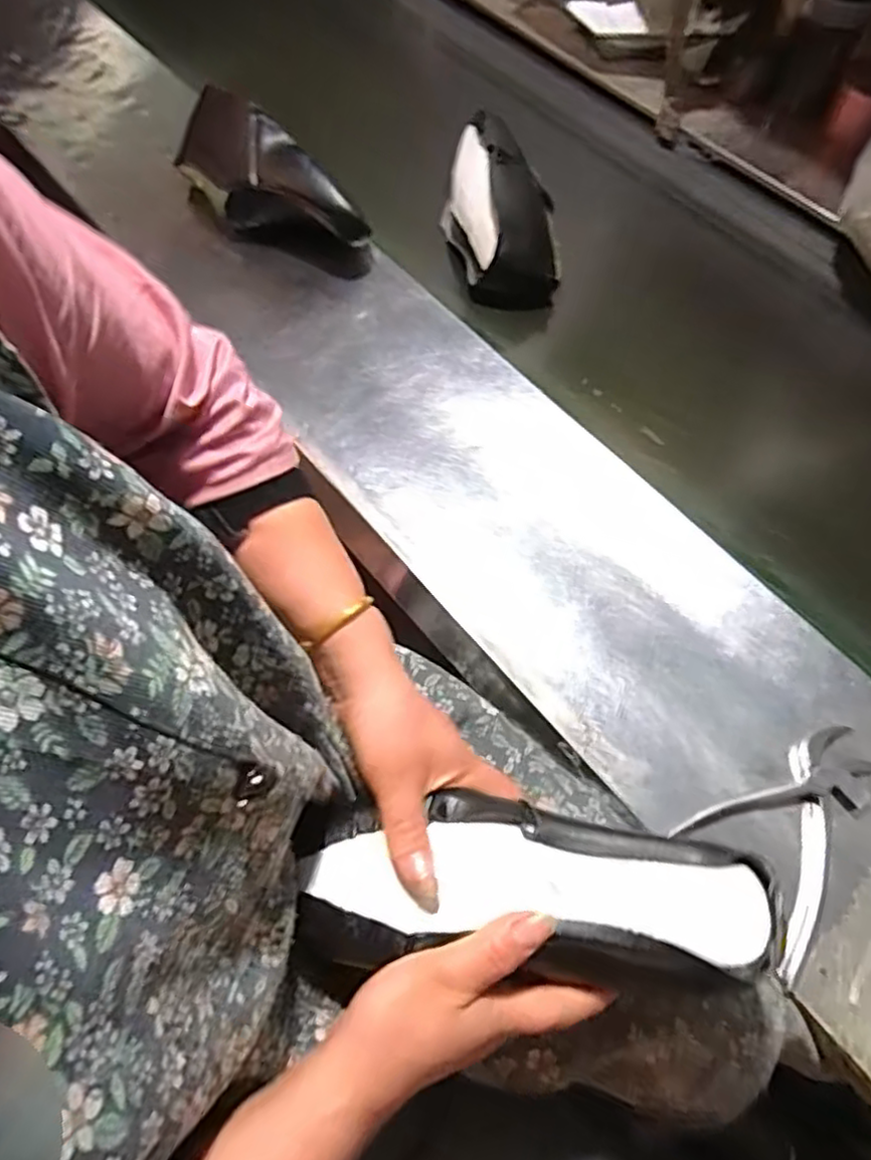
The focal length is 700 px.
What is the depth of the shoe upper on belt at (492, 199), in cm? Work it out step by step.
Opposite edges: (483, 110), (503, 310)
Real size ≈ 23.7 cm
Apparent size = sqrt((503 - 483)^2 + (310 - 110)^2) = 201 px
Distance from the camera = focal length * real size / apparent size = 700 * 23.7 / 201 = 82.5 cm
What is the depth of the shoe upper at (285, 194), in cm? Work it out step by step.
Opposite edges: (190, 116), (366, 274)
Real size ≈ 25.3 cm
Apparent size = sqrt((366 - 190)^2 + (274 - 116)^2) = 237 px
Distance from the camera = focal length * real size / apparent size = 700 * 25.3 / 237 = 74.7 cm
